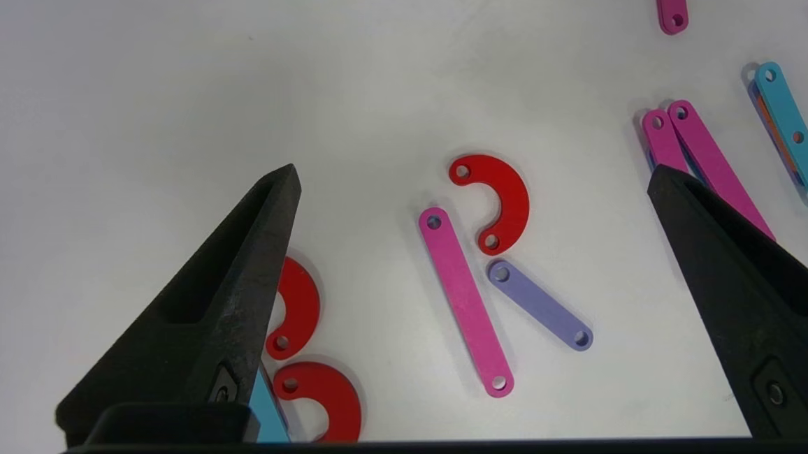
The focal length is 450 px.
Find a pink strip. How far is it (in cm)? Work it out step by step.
Pixel: (439, 236)
Edge pixels: (428, 209), (503, 395)
Size in the image = sqrt((503 - 428)^2 + (395 - 209)^2) = 201 px
Real size: about 13.1 cm
Distance = focal length * real size / size in the image = 450 * 13.1 / 201 = 29.3 cm
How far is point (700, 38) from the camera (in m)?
0.333
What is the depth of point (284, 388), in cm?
28.4
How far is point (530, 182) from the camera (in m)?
0.313
